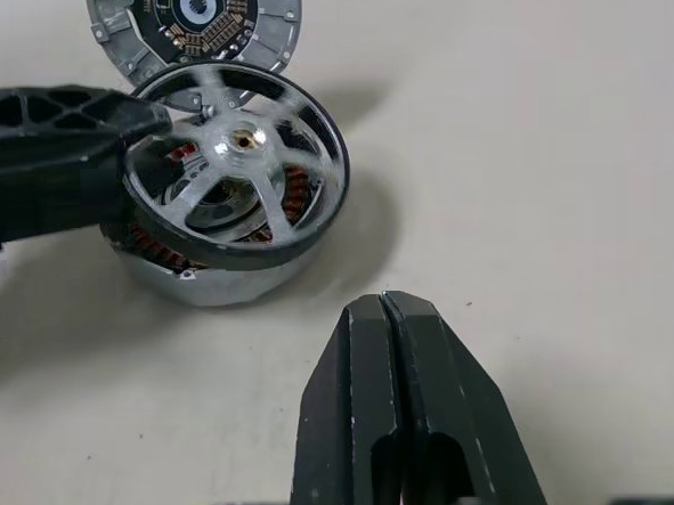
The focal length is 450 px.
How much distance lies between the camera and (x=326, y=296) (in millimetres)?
183

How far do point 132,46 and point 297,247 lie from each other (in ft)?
0.392

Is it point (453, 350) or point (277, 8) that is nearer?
point (453, 350)

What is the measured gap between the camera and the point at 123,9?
18.9cm

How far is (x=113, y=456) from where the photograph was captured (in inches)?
6.09

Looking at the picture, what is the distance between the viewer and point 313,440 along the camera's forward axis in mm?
62

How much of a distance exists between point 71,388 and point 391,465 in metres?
0.154

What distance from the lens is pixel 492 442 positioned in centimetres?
6.1

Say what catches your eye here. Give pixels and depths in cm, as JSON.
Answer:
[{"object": "spoked rotor", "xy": [237, 169], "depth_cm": 16.1}, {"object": "motor housing", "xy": [216, 266], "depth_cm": 15.3}]

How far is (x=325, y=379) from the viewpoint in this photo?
7.2 centimetres

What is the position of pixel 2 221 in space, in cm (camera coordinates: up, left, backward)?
(0.9, 9.8, -13.0)

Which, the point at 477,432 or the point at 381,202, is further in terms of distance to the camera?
the point at 381,202

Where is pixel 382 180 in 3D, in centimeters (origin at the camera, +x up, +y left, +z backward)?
(3.4, -2.2, -21.8)

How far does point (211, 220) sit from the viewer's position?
16.2 centimetres

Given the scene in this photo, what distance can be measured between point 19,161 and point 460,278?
0.155m

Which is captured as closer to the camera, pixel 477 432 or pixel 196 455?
pixel 477 432

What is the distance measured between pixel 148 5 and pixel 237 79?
5.1 centimetres

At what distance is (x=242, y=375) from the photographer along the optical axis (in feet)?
0.554
